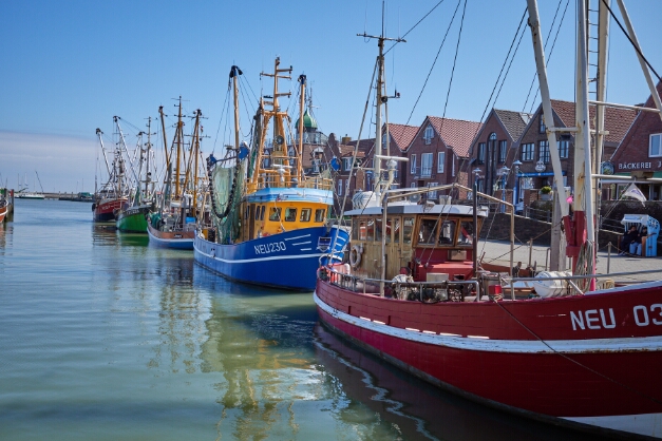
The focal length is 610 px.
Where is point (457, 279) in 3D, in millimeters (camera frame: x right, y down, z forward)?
(2570, 1189, 12469)

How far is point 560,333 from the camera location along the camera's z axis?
27.2 ft

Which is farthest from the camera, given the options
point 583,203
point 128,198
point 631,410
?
point 128,198

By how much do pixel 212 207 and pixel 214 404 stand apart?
65.8ft

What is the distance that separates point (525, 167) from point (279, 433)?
1505 inches

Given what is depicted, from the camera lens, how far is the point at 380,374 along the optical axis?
11.9 m

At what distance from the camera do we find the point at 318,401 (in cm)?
1048

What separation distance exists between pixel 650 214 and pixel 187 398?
23.1 m

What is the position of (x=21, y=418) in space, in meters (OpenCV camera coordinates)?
(-4.68, 3.00, 9.30)

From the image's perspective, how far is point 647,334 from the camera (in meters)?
7.51

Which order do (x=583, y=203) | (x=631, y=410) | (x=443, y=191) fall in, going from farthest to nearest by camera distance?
(x=443, y=191) → (x=583, y=203) → (x=631, y=410)

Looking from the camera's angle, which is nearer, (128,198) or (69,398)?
(69,398)

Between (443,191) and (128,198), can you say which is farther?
(128,198)

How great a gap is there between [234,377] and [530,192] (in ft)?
90.0

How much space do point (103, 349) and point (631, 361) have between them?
10.6m

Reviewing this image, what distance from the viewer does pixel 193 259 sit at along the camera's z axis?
3634 cm

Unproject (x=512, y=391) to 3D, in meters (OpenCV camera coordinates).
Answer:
(2.67, 2.52, 9.02)

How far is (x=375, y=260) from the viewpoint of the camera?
589 inches

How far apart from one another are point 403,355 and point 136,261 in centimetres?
2483

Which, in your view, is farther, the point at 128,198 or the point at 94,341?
the point at 128,198

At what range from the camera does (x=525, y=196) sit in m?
35.0

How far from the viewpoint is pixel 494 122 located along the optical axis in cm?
4753

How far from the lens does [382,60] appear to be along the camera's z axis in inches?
706
